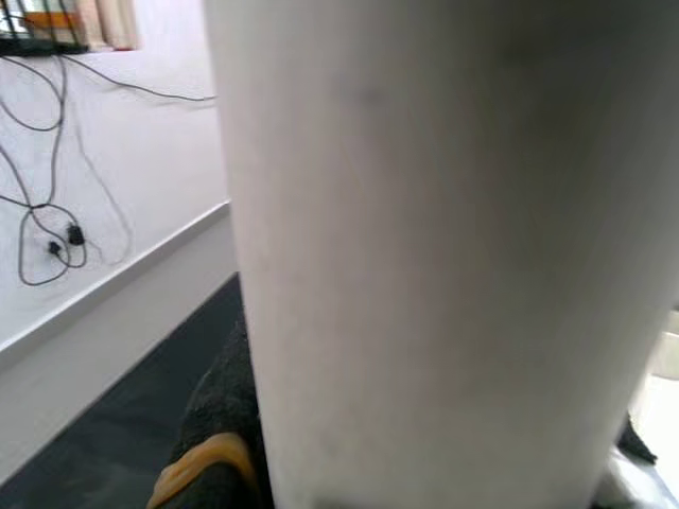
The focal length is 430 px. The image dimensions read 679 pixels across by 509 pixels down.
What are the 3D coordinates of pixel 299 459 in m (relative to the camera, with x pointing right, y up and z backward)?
(-0.007, -0.033, -0.066)

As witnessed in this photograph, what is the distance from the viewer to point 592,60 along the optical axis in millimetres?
40

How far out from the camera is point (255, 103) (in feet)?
0.157

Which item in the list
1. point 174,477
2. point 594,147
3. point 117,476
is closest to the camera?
point 594,147

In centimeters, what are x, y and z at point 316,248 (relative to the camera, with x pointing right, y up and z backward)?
(-0.3, 0.0, -5.1)

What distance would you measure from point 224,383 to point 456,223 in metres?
0.049

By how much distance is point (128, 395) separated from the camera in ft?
0.904

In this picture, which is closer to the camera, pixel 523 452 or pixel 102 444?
pixel 523 452

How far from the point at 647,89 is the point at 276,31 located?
3.7 cm

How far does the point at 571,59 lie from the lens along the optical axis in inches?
1.57

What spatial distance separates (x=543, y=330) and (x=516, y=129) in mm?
24

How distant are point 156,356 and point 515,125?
12.57 inches

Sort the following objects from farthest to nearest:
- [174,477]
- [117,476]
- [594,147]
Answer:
[117,476] → [174,477] → [594,147]

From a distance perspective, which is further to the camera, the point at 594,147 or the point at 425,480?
the point at 425,480

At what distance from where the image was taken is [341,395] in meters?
0.059

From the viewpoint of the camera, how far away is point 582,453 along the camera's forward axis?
61 millimetres

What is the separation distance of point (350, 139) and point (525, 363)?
0.035 metres

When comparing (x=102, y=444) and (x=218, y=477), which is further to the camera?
(x=102, y=444)

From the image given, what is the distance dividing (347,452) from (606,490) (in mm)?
39

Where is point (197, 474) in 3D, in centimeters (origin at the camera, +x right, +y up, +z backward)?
(-2.2, -3.4, -6.3)

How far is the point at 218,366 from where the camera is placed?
7.5 centimetres

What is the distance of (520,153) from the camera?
0.142ft

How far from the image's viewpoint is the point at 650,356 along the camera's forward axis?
0.058 meters
